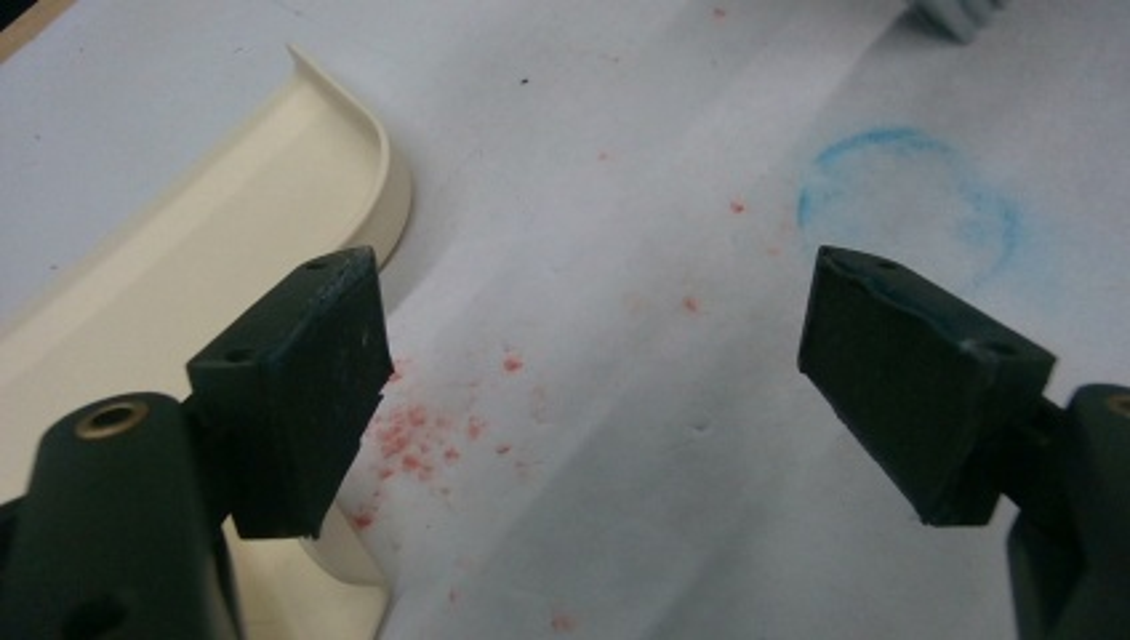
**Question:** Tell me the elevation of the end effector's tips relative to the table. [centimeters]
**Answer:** 3.4 centimeters

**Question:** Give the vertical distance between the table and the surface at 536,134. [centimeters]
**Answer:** 0.0 centimeters

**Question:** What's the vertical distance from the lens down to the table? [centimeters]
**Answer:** 12.8 centimeters

